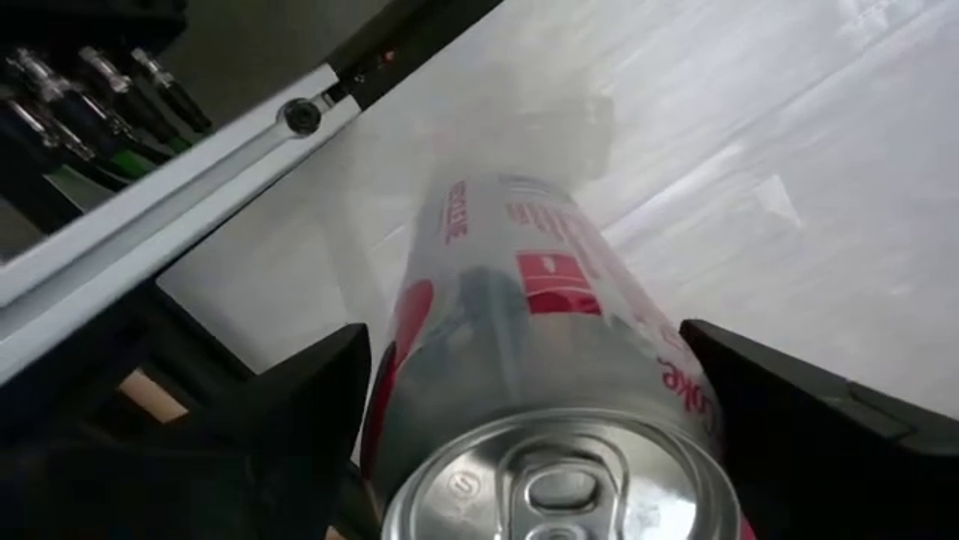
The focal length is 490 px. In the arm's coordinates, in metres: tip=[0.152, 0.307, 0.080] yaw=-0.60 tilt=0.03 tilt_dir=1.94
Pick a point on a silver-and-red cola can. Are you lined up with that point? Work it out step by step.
Silver-and-red cola can: at (555, 300)
Spot straight below the gripper: (522, 354)
Error right in the image ≈ 0.004 m
Error up in the image ≈ 0.021 m
Image right, in the arm's axes = (cos(yaw), sin(yaw)) = (cos(-0.60), sin(-0.60)) = (0.825, -0.565)
Image up, in the arm's axes = (-sin(yaw), cos(yaw)) = (0.565, 0.825)
Move = error right × image right + error up × image up = 0.004 × (0.825, -0.565) + 0.021 × (0.565, 0.825) = (0.015, 0.015) m
New position = tip + move = (0.152, 0.307) + (0.015, 0.015) = (0.167, 0.322) m
Length of the move = √(0.015² + 0.015²) = 0.021 m
Lined up (within 0.02 m)? 0.021 ≥ 0.02, so no
